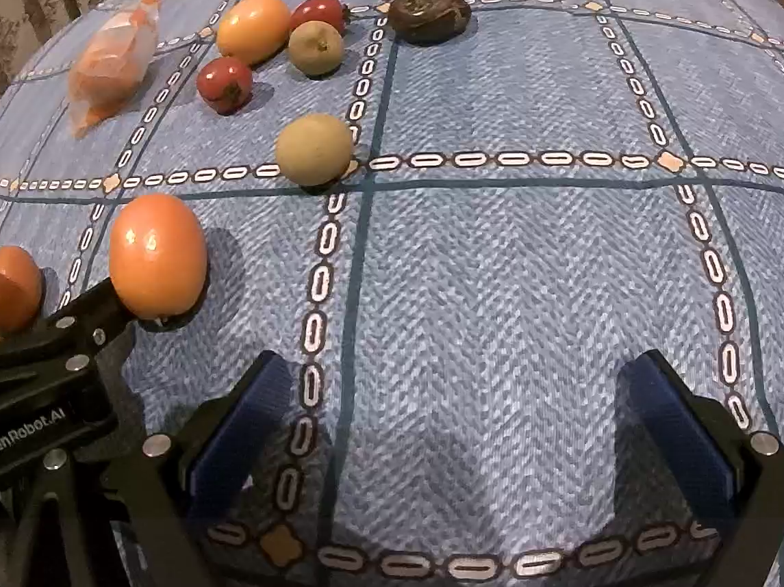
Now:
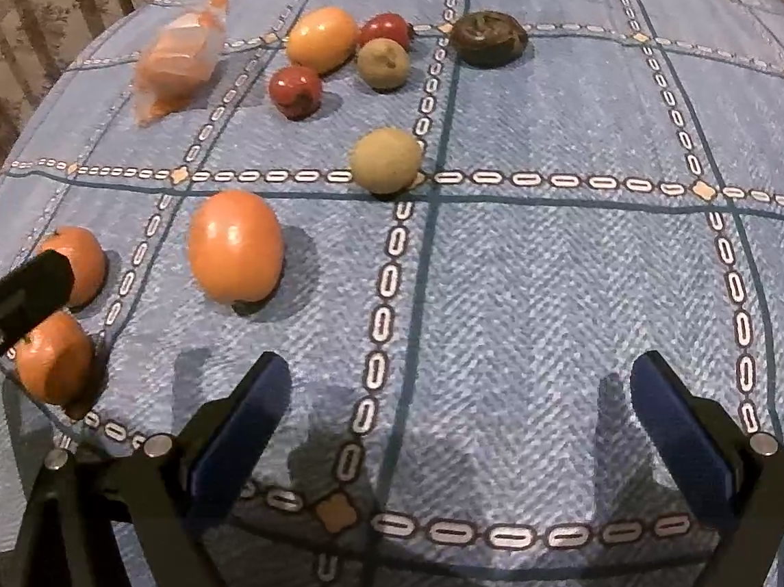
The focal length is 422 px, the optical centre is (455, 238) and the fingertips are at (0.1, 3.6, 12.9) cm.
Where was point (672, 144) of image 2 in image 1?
[632, 114]
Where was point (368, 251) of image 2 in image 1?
[298, 251]
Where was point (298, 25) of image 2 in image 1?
[228, 15]
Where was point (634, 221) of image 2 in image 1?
[593, 199]
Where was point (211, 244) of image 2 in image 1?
[129, 254]
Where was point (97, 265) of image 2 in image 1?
[32, 285]
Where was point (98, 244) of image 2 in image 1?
[34, 263]
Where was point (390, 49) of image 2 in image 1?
[322, 32]
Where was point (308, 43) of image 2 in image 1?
[237, 32]
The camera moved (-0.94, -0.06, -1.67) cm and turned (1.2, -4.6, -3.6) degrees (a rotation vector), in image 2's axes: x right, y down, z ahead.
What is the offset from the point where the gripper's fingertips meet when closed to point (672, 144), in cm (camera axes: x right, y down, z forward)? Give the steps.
Same point in image 1: (632, 114)
Lens distortion: noticeable, but triangulation still works here
With the camera's turn undone = (632, 114) rotated by (-1.2, 4.6, 3.6) degrees = (680, 132)
Shift in y = 132 − 144 = -12 px
Pixels from centre = 132 − 238 = -106 px
Depth = (focal length × move down − pixels from centre × move ahead) ÷ shift = (422 × (-0.06) − (-106) × (-1.67)) ÷ (-12) = (-25.32 − 177.02) ÷ (-12) = -202.34 ÷ (-12) = 16.9 cm
Right of the camera ≈ 9.9 cm
Down from the camera ≈ -4.2 cm
Offset = (right, down, depth) − fingertips = (9.9, -4.2, 16.9) − (0.1, 3.6, 12.9) = (9.8, -7.8, 4.0) cm
Between the fingers? no
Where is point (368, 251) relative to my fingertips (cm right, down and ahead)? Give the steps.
Same point in image 1: (298, 251)
Lens distortion: too large to triangulate
Depth by eye ≈ 15.3 cm
Right of the camera = (x − centre x) × depth ÷ focal length = (368 − 455) × 15.3 ÷ 422 = -3.2 cm
Down from the camera = (y − centre y) × depth ÷ focal length = (251 − 238) × 15.3 ÷ 422 = 0.5 cm
Offset = (right, down, depth) − fingertips = (-3.2, 0.5, 15.3) − (0.1, 3.6, 12.9) = (-3.3, -3.1, 2.4) cm
Between the fingers? no
